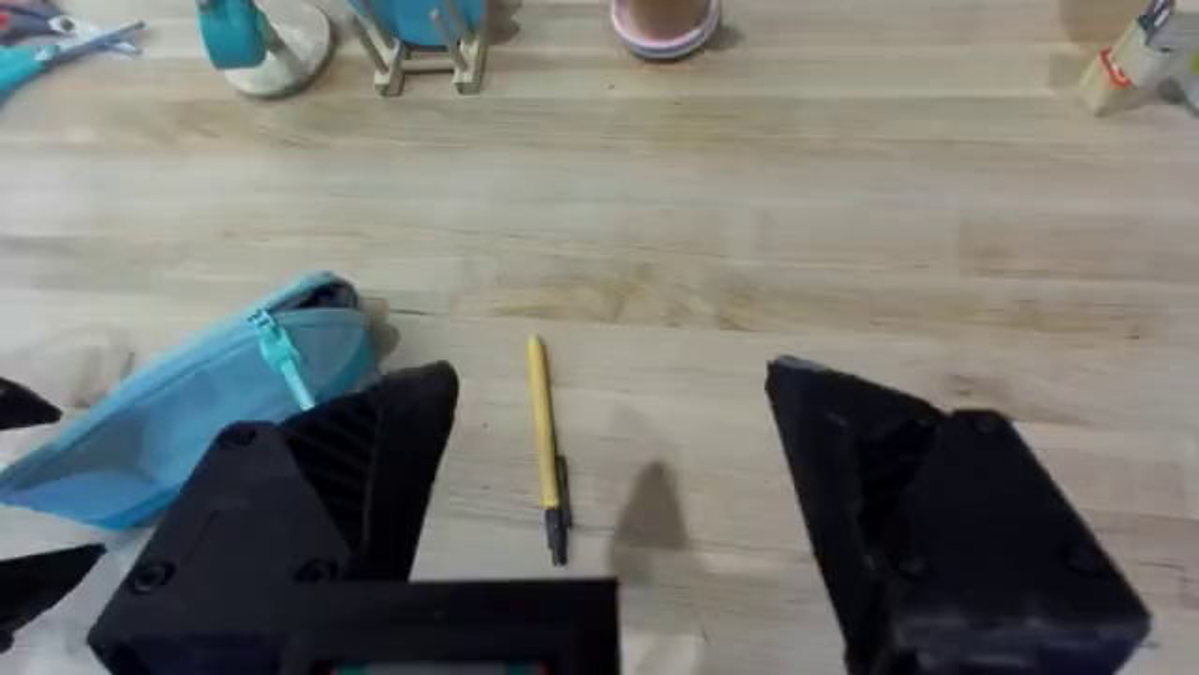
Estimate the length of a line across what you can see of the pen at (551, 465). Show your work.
Physical span ≈ 14.5 cm
Edges: (539, 335), (561, 565)
Apparent span = √((561 - 539)² + (565 - 335)²) = 231 px
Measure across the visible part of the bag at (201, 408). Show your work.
Physical span ≈ 22.8 cm
Edges: (43, 512), (359, 306)
Apparent span = √((359 - 43)² + (512 - 306)²) = 377 px
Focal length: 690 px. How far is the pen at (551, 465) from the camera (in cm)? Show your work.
Distance from the camera = focal length × physical span / apparent span = 690 × 14.5 / 231 = 43.3 cm
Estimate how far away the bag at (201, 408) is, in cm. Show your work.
Distance from the camera = focal length × physical span / apparent span = 690 × 22.8 / 377 = 41.7 cm
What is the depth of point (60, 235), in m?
0.565
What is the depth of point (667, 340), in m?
0.447
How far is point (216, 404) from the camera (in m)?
0.411
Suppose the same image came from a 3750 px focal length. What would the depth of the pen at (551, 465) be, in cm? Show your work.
Distance from the camera = focal length × physical span / apparent span = 3750 × 14.5 / 231 = 235.4 cm
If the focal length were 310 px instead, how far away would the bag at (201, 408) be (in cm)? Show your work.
Distance from the camera = focal length × physical span / apparent span = 310 × 22.8 / 377 = 18.7 cm
